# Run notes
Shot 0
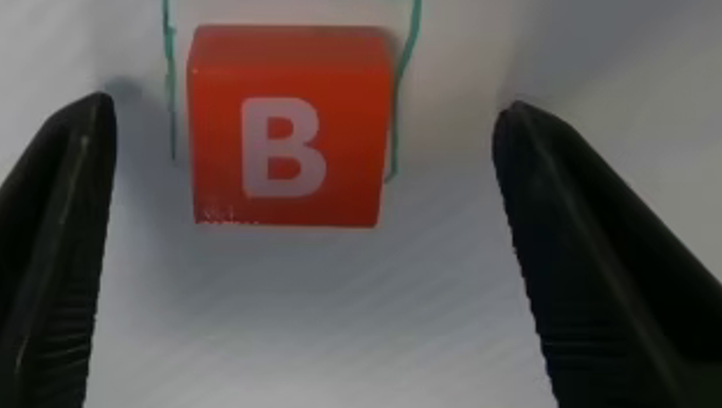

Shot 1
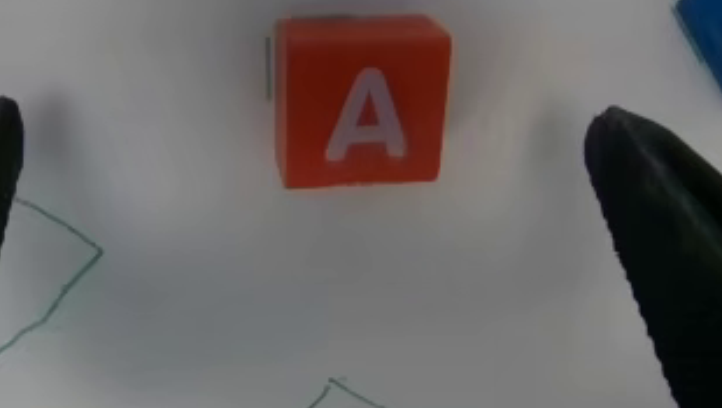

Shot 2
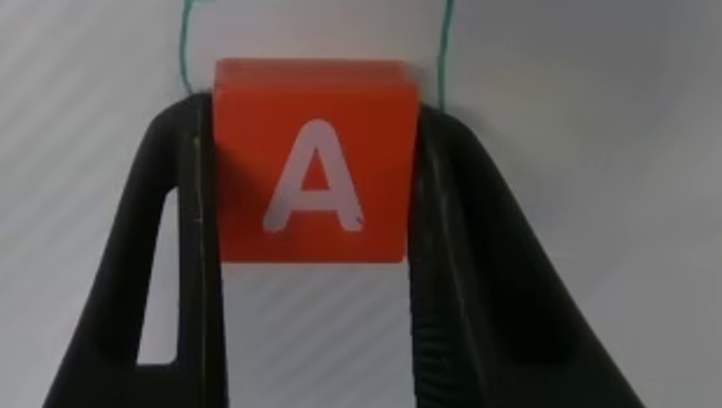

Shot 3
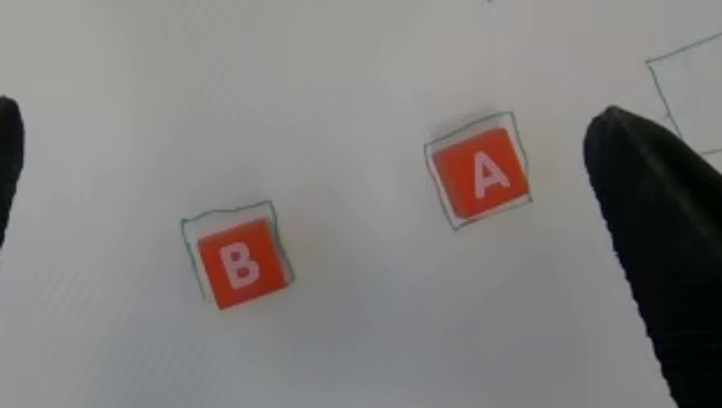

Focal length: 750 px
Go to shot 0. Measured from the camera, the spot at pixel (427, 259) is 14.8 cm away.
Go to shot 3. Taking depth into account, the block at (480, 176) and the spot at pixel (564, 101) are 5.6 cm apart.
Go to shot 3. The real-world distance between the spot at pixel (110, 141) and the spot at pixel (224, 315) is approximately 8.9 cm.
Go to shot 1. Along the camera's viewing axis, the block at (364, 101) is 13.5 cm out.
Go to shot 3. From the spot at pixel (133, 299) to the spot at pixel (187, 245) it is 3.2 cm.
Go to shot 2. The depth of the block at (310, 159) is 11.0 cm.
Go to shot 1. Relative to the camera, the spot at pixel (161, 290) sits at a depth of 16.2 cm.
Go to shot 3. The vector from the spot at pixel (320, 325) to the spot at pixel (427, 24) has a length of 13.7 cm.
